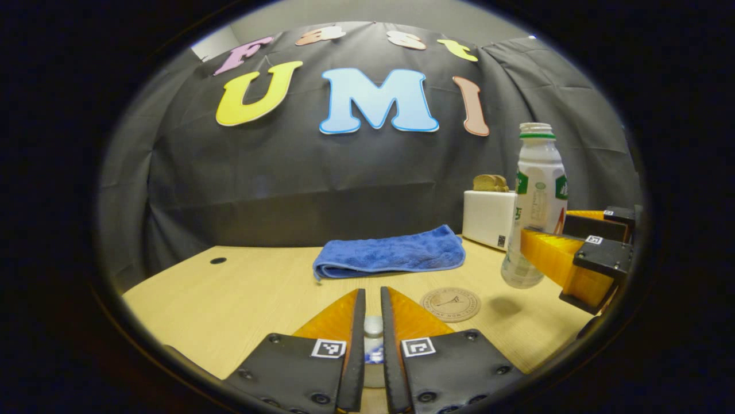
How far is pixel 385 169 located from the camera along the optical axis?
0.615 m

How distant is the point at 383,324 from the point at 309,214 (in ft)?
1.833

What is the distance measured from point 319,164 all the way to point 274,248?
0.378m

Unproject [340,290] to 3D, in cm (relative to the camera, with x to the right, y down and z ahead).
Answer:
(-6.3, 17.6, 33.4)

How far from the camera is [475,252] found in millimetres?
449

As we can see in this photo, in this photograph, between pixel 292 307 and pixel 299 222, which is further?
pixel 299 222

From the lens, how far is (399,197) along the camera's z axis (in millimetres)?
634

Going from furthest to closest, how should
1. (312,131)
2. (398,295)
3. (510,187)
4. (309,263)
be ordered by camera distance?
(510,187), (312,131), (309,263), (398,295)

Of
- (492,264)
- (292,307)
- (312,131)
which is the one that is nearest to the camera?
(292,307)

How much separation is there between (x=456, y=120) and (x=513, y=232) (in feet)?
2.175

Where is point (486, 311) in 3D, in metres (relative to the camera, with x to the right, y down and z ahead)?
(0.170, 0.169, 0.195)

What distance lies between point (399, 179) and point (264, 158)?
1.586 feet

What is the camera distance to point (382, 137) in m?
0.600

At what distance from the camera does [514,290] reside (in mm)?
224

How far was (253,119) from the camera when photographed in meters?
0.510

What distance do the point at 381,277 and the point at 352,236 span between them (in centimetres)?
27.4

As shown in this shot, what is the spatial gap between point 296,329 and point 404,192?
21.91 inches

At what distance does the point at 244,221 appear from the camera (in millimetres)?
568

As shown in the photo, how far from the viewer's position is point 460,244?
442mm

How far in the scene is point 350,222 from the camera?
62.2cm

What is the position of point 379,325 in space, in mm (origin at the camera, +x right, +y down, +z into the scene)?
(4, 74, 88)

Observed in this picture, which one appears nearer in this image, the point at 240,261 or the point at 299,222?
the point at 240,261

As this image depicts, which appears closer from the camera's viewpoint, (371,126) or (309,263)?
(309,263)
